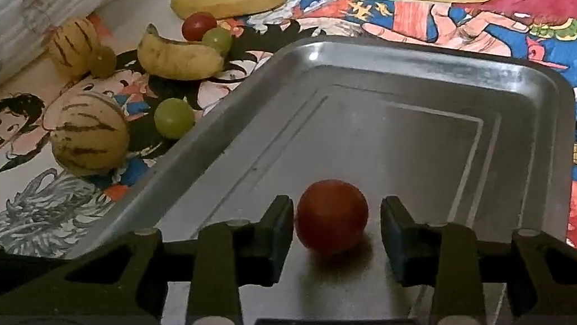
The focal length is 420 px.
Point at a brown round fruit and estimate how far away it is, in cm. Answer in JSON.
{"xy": [333, 211], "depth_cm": 16.3}
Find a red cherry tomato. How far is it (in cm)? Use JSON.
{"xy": [197, 24], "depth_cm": 35.0}
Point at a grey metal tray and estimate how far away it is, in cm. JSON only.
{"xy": [470, 138], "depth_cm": 22.6}
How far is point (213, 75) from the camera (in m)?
0.313
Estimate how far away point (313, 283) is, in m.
0.169
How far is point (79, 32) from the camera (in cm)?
31.8
